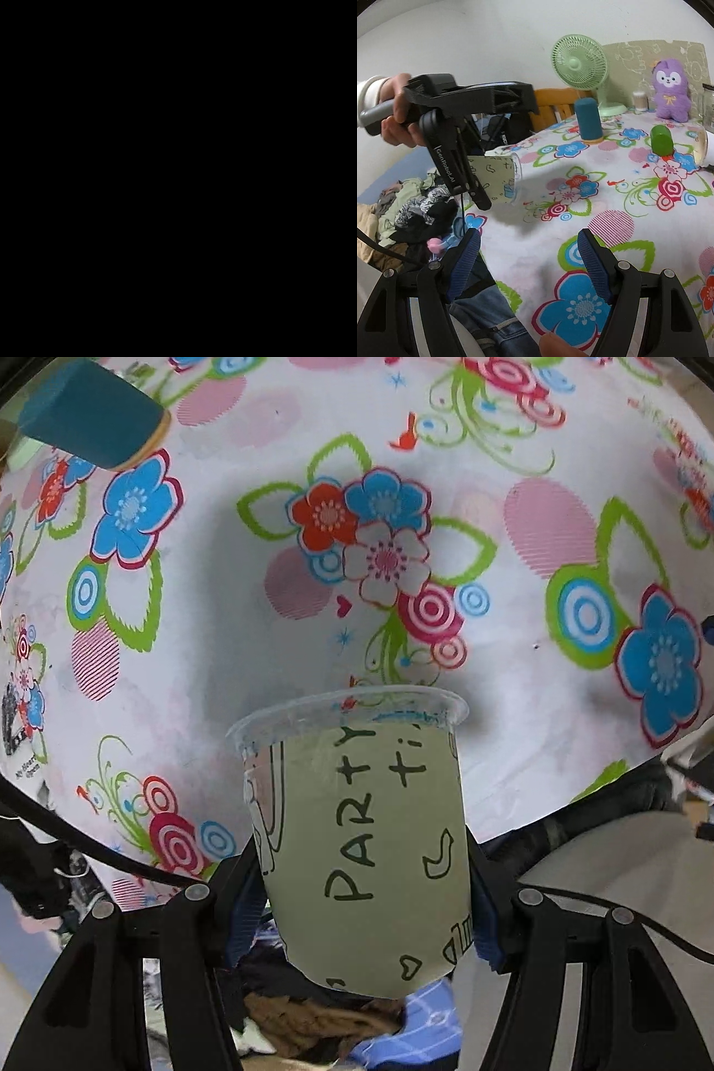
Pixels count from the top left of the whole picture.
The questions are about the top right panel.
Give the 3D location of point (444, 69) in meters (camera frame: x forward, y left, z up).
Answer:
(1.050, 0.743, 0.930)

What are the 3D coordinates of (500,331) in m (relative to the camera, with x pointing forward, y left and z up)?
(0.203, 0.061, -0.272)

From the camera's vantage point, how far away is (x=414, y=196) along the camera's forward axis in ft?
3.135

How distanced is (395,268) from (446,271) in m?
0.821

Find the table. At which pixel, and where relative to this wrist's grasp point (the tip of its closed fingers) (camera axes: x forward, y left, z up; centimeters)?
(626,220), offset (6.0, -11.9, -0.7)

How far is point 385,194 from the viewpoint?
2.996ft

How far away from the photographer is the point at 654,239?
14.8 cm

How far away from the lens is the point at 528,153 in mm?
467

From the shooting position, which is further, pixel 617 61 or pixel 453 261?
pixel 617 61

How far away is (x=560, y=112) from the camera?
3.009ft

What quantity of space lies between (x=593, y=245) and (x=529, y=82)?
1.130 meters

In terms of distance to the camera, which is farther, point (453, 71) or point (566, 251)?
point (453, 71)

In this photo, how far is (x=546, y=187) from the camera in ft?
0.989

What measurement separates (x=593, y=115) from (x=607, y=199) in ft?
0.720

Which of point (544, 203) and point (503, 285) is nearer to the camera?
point (503, 285)

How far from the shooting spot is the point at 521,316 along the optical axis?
0.125 metres

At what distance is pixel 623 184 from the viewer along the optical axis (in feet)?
0.795

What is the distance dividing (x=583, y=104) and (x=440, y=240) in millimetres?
812
